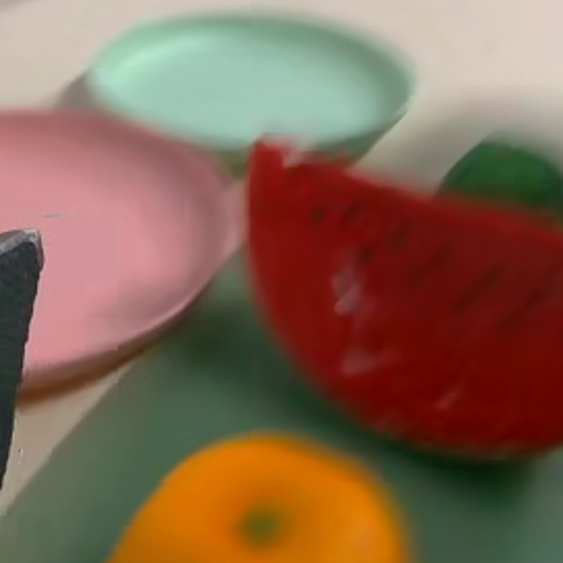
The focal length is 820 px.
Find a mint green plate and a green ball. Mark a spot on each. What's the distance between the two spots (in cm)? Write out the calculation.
Mint green plate: pixel (224, 79), depth ≈ 51.9 cm
Green ball: pixel (506, 172), depth ≈ 33.1 cm
Gap across the image ≈ 13.5 cm
Depth gap = 51.9 - 33.1 = 18.8 cm
Distance = sqrt(gap across the image^2 + depth gap^2) = sqrt(13.5^2 + 18.8^2) = 23.1 cm
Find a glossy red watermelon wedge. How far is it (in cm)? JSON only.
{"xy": [460, 323], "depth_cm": 25.1}
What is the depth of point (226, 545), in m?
0.172
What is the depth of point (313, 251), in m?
0.274
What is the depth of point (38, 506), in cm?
24.5
